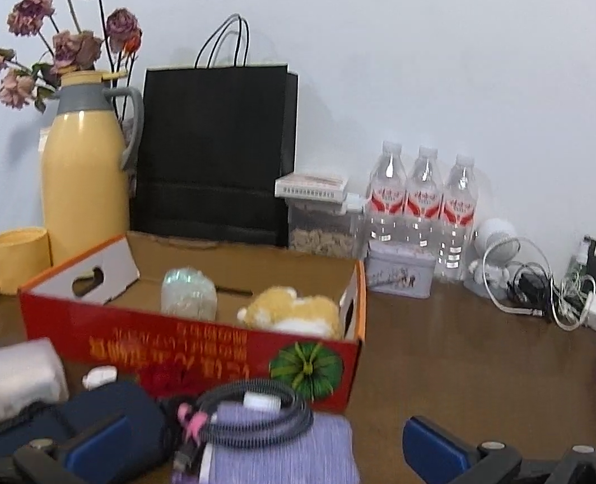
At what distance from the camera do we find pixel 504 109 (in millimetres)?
660

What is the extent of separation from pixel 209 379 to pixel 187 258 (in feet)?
0.828

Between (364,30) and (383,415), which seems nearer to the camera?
(383,415)

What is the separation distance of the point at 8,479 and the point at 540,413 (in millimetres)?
437

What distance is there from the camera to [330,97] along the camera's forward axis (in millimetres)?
711

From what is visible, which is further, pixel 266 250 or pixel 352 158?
pixel 352 158

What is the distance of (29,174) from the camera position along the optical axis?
2.763 feet

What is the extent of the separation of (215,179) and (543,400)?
1.832ft

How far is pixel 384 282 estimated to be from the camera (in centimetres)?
62.7

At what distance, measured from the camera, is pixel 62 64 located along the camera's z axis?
54.8 centimetres

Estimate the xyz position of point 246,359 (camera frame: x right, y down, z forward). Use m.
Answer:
(-0.041, 0.094, 0.324)

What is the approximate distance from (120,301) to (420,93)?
58.8 cm

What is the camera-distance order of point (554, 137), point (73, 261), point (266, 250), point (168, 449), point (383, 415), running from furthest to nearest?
point (554, 137) → point (266, 250) → point (73, 261) → point (383, 415) → point (168, 449)

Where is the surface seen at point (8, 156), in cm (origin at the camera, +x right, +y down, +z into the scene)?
(-70.1, -24.9, 84.1)

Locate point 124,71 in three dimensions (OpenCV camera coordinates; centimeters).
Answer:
(-24.4, -26.1, 54.1)

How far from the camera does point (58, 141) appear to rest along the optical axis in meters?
0.529

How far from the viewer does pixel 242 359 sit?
12.79 inches

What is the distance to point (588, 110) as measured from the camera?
2.044 ft

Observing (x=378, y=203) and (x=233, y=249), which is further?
(x=378, y=203)

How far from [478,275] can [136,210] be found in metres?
0.611

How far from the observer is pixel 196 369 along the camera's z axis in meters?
0.333

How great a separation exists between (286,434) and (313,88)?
24.14 inches

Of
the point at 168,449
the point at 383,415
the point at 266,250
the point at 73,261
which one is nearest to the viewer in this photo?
the point at 168,449
